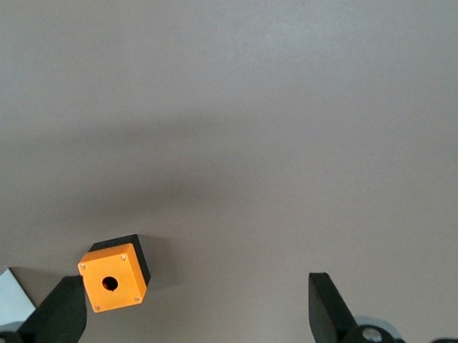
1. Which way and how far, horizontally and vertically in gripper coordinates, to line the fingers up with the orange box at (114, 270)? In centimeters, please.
left 13.3 and down 15.5
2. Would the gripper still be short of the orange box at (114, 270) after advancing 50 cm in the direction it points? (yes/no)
No
